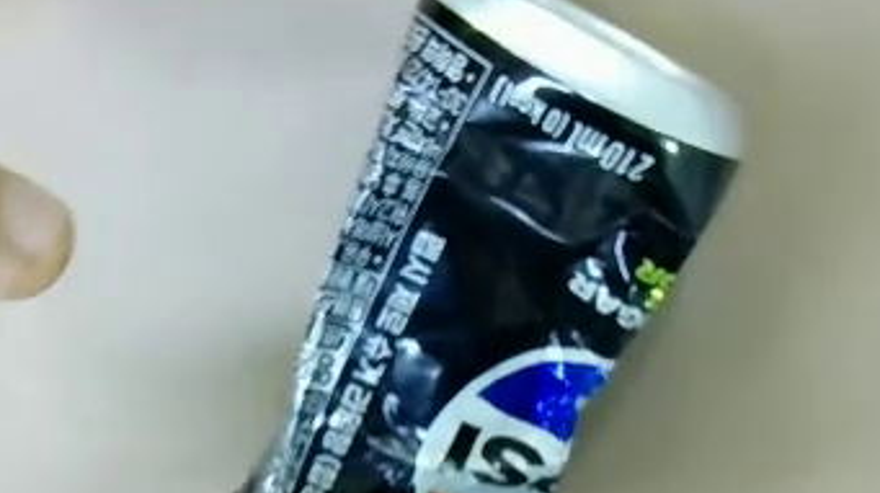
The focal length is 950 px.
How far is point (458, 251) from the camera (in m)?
0.12
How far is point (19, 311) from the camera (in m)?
0.19
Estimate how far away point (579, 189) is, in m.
0.12
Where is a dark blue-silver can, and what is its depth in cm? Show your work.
Pixel: (496, 349)
Opposite edges: (318, 291), (579, 422)
Size in the image = sqrt((579 - 318)**2 + (422 - 291)**2) = 292 px
Real size ~ 4.2 cm
Distance from the camera = focal length * real size / size in the image = 950 * 4.2 / 292 = 13.7 cm
